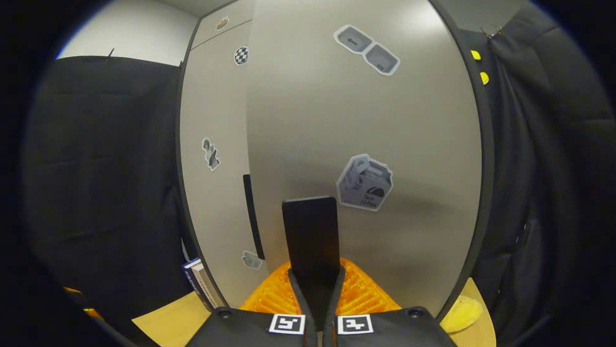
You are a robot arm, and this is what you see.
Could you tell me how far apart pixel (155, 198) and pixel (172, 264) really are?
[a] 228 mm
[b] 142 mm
a
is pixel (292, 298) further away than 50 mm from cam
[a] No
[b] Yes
b
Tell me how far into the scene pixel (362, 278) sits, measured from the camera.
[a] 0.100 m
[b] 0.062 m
a
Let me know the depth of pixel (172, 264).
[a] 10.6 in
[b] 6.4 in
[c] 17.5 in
c
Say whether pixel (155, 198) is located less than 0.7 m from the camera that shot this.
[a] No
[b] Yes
b
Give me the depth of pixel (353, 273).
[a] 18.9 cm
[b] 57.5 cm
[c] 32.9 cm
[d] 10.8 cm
d
